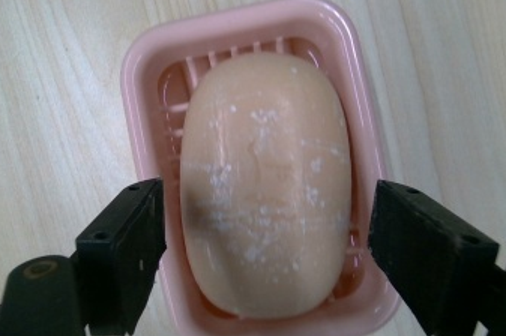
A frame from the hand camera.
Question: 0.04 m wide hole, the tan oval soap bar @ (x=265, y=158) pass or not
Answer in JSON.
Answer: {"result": false}

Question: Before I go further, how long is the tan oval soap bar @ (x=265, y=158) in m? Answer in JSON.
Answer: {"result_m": 0.088}

